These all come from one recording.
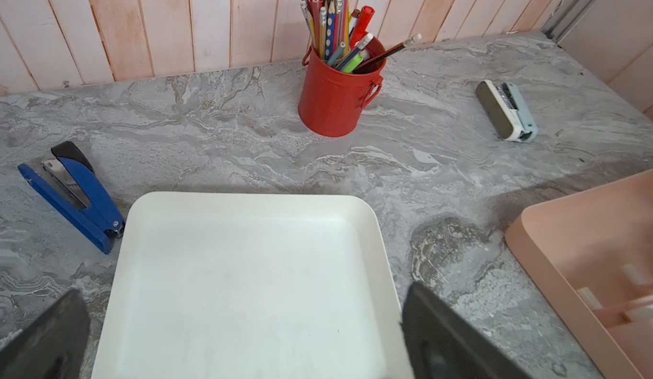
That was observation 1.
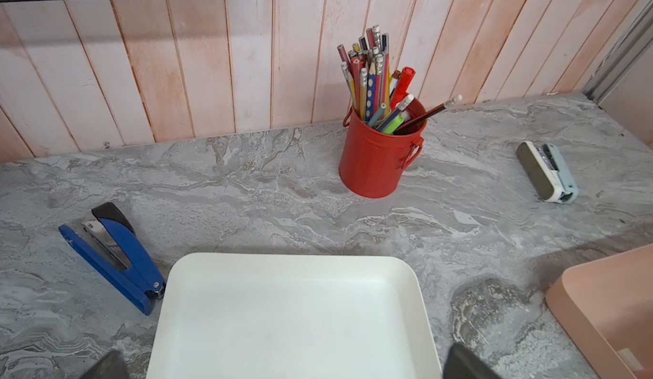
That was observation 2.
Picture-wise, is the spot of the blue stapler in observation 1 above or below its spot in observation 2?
Above
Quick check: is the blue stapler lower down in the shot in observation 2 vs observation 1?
Yes
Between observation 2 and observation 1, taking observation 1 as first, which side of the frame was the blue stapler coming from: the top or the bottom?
The top
